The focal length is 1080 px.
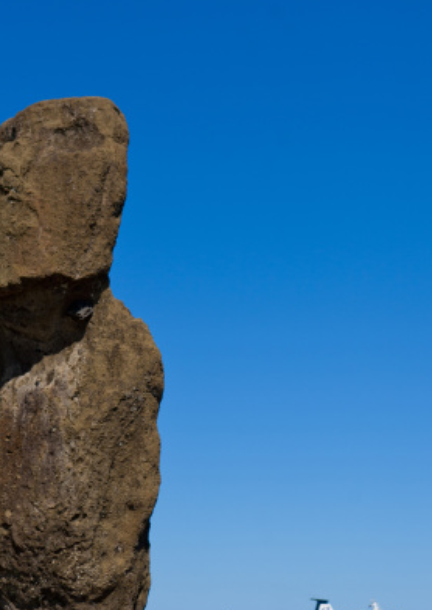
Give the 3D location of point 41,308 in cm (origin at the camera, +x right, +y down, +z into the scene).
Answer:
(-191, 3, 1180)

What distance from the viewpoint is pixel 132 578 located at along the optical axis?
11.8 metres

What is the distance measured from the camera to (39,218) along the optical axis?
38.1ft

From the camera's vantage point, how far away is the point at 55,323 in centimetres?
1189

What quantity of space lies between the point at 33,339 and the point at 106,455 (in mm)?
1564

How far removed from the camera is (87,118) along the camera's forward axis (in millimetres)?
12192

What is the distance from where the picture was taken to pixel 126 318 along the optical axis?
12.5 meters

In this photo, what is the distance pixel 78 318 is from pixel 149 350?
98 cm

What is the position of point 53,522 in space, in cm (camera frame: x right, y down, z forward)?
(-169, 226, 1107)

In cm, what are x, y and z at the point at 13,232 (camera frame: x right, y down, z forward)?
(-217, -78, 1159)

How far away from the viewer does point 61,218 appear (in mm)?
11643

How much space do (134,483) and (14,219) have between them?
317 cm

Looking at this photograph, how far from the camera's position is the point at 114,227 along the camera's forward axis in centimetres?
1211

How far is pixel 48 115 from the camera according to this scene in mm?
12313

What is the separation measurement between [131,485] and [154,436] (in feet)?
2.36

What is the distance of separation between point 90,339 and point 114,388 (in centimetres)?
62

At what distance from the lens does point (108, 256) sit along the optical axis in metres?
12.0

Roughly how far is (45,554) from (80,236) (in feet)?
11.2
